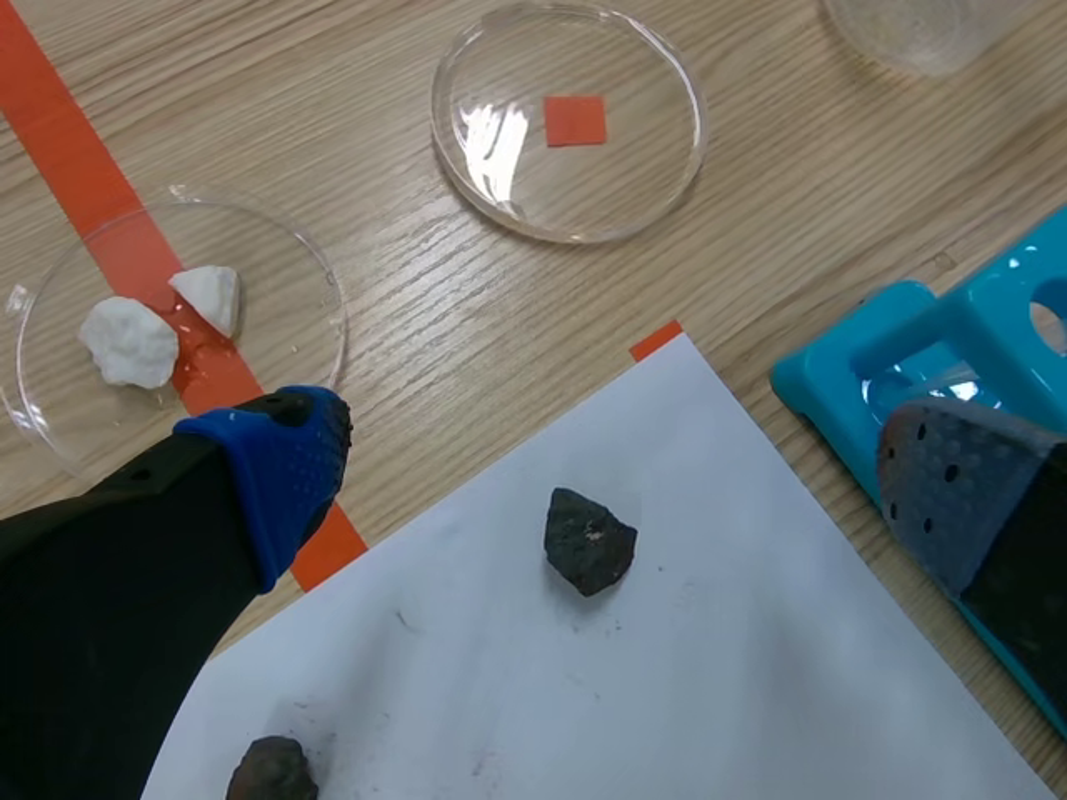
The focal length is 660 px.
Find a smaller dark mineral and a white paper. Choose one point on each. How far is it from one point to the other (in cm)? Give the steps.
Smaller dark mineral: pixel (587, 542), depth: about 17.4 cm
White paper: pixel (751, 667), depth: about 18.2 cm
Offset across the image: about 5.9 cm
Depth offset = 18.2 - 17.4 = 0.8 cm
Total distance = sqrt(offset across the image^2 + depth offset^2) = sqrt(5.9^2 + 0.8^2) = 6.0 cm
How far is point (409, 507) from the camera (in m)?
0.184
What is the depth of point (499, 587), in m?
0.180
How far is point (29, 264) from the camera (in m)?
0.189
